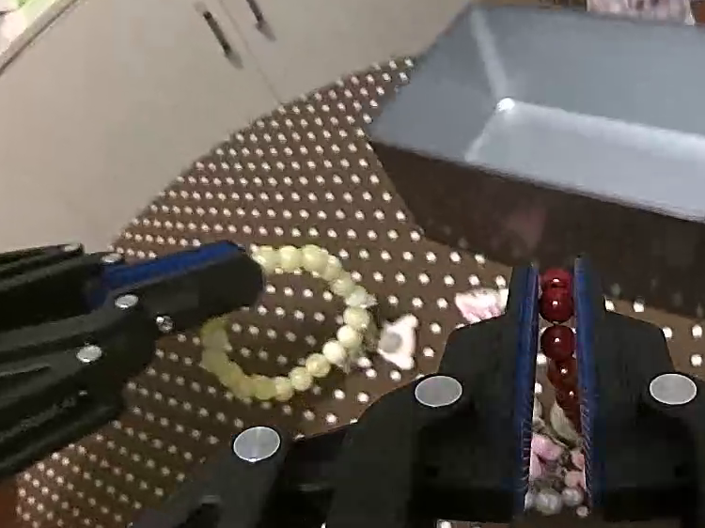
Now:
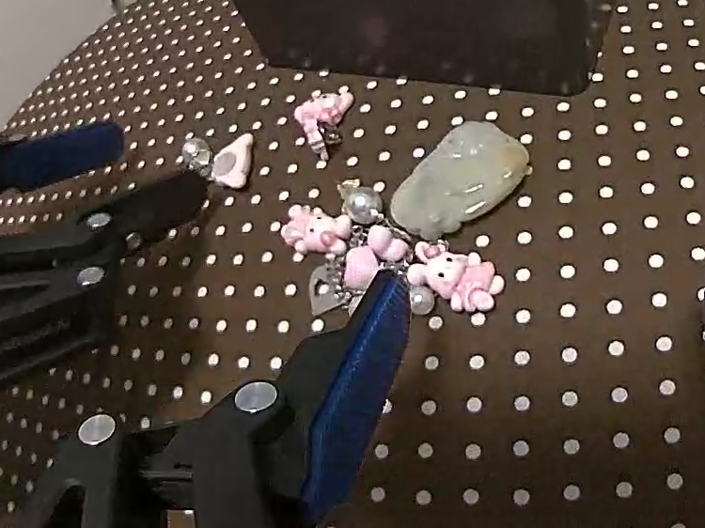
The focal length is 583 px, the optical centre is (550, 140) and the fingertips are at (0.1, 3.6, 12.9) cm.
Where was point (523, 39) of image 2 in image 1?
[665, 259]
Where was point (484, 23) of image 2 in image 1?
[632, 241]
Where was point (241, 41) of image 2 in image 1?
[392, 200]
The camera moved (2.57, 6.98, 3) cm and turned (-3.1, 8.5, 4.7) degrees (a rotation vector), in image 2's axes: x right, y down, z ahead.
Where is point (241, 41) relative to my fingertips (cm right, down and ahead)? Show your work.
Same point in image 1: (392, 200)
Lens distortion: too large to triangulate
Depth ≈ 24.5 cm
Right of the camera ≈ -14.6 cm
Down from the camera ≈ -4.7 cm
From the fingertips = (right, down, depth) - fingertips = (-14.6, -4.7, 24.5) - (0.1, 3.6, 12.9) = (-14.7, -8.3, 11.6) cm
Between the fingers? no
